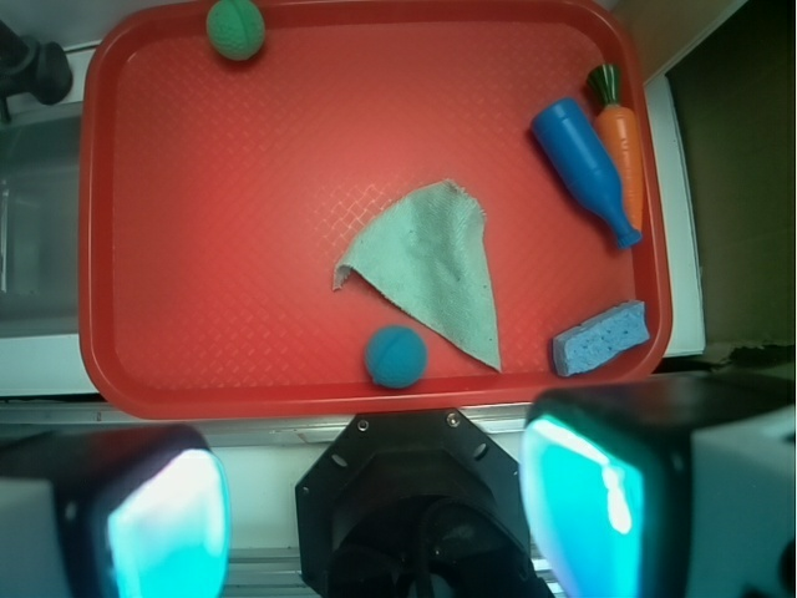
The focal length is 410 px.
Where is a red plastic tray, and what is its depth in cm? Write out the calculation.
Pixel: (249, 249)
Edges: (80, 209), (660, 209)
Size in pixels = 660 - 80 = 580 px
Physical size: about 40.0 cm
Depth = focal length * physical size / size in pixels = 410 * 40.0 / 580 = 28.3 cm
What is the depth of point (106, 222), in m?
0.277
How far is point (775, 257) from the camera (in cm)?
23.6
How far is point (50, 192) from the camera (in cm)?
29.0
